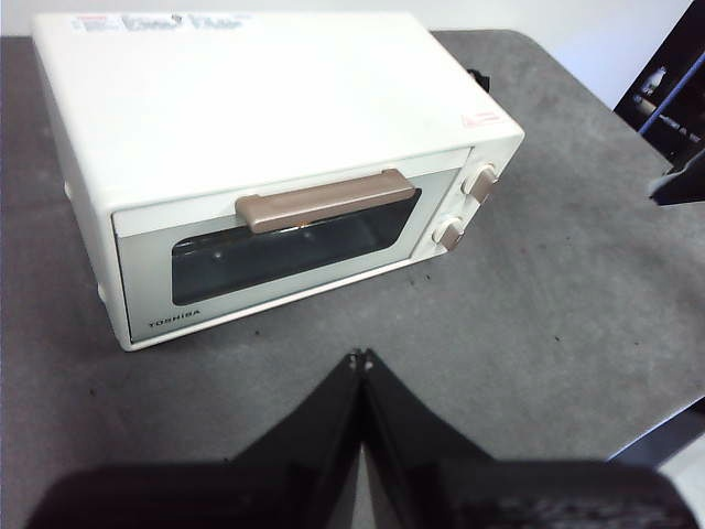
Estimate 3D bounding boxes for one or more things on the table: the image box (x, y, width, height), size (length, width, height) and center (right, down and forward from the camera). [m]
white toaster oven: [34, 12, 489, 338]; [0.345, 0.219, 0.205]; [-0.061, -0.071, 0.469] m

